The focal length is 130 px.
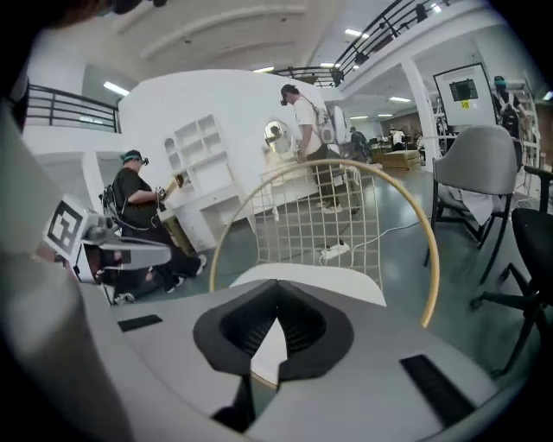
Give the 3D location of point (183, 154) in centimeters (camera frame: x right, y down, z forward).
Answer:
(-150.4, -102.7, 170.2)

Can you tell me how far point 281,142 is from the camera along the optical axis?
1.992 meters

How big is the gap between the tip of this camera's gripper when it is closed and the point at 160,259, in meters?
0.167

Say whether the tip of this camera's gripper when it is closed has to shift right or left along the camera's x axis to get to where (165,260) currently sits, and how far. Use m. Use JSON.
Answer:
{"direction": "left", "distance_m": 0.162}

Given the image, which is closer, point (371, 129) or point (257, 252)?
point (257, 252)

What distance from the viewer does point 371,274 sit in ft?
2.272

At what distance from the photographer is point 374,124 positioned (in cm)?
428.9

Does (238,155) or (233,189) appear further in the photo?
(238,155)

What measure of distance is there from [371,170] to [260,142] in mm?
2101

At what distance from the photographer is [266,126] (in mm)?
1873

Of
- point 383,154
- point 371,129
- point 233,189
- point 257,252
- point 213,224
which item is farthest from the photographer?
point 371,129

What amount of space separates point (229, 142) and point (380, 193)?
2495 millimetres

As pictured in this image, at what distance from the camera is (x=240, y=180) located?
6.860 ft

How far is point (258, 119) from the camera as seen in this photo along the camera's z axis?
1821 mm

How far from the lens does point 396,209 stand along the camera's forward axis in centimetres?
117.8

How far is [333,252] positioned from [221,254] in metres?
1.318

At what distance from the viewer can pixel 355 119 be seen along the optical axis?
4.277 meters

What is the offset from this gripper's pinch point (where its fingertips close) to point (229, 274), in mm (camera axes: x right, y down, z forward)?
(-456, 493, 1047)

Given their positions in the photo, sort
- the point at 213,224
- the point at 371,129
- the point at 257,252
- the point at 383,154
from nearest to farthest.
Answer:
the point at 257,252 < the point at 213,224 < the point at 383,154 < the point at 371,129

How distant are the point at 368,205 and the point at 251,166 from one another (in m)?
1.831

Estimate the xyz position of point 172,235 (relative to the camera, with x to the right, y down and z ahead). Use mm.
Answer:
(-1513, 246, 1573)

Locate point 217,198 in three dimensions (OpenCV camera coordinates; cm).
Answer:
(-79.2, -26.4, 161.5)

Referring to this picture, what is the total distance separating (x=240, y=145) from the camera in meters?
1.909

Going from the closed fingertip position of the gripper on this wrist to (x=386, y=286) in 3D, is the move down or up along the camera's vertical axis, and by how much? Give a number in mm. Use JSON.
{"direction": "down", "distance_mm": 344}

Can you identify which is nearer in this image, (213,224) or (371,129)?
(213,224)

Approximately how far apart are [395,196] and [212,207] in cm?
280.6

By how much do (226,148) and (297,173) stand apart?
1.157m
